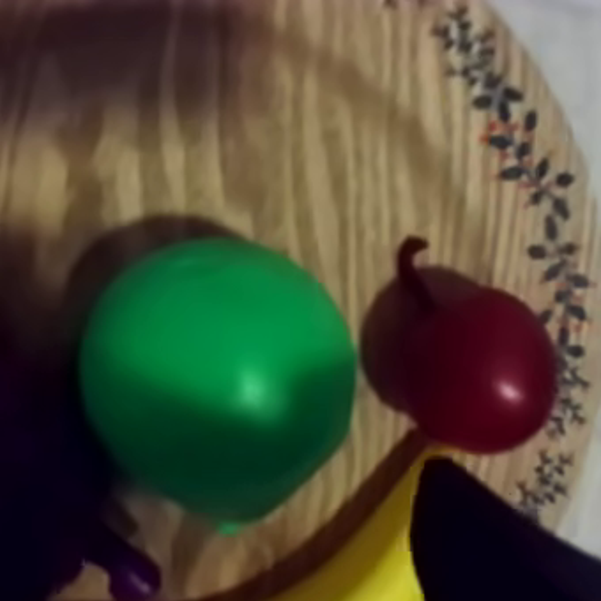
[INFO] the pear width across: 2.6 inches
